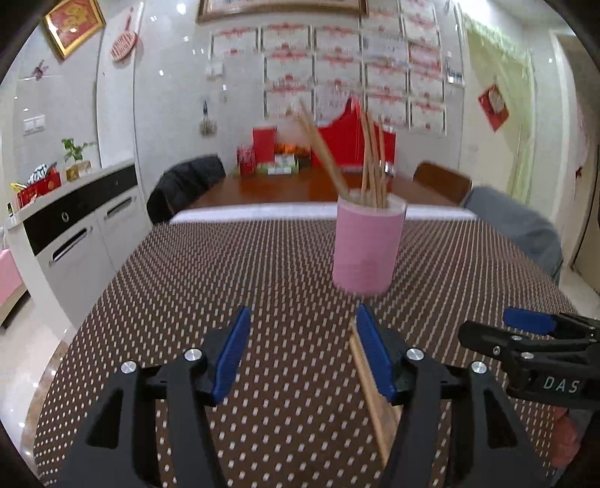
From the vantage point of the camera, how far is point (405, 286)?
0.929 feet

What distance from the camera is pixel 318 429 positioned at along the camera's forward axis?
13.6 cm

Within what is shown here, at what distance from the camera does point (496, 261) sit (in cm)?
32.3

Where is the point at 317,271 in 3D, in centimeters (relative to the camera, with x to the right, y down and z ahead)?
(2.1, 2.8, 31.6)

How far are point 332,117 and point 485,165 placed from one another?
1.28 m

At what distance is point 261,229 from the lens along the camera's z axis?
43.1 centimetres

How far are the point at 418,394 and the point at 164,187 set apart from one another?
0.76m

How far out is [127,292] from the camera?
257mm

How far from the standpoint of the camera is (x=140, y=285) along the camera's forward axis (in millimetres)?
275

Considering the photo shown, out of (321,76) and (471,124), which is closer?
(321,76)

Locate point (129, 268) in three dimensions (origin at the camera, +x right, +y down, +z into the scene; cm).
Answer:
(-28.8, 2.9, 30.8)

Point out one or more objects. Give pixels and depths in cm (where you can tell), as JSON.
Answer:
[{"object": "dotted brown tablecloth", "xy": [225, 285], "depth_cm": 28.6}, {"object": "pink cup", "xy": [369, 246], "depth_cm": 24.0}, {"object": "white sideboard", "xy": [75, 225]}]

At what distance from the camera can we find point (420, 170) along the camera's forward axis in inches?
41.01

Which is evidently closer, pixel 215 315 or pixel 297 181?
pixel 215 315

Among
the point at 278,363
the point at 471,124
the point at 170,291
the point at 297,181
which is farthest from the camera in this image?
the point at 471,124

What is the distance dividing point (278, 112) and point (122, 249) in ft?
3.76

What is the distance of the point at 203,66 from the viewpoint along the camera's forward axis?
0.87 meters

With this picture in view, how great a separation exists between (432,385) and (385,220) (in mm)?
189
